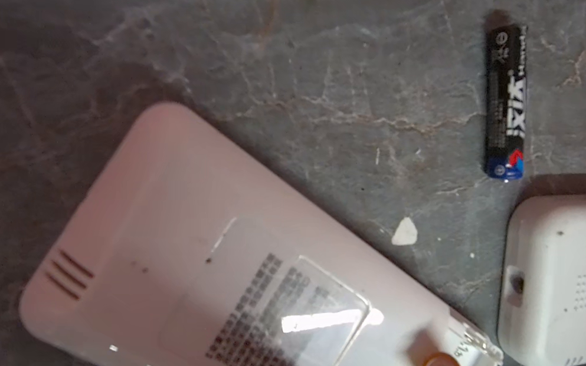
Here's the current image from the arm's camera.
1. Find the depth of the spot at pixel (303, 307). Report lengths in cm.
About 9.4 centimeters from the camera.
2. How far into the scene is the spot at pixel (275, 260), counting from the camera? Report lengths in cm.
9.0 centimeters.
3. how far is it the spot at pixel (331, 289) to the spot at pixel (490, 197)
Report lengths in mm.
Roughly 68 millimeters in a straight line.
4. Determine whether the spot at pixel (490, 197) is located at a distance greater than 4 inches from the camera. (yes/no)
yes
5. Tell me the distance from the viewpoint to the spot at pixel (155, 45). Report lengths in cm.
9.3 centimeters from the camera.
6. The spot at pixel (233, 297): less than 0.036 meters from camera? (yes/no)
no
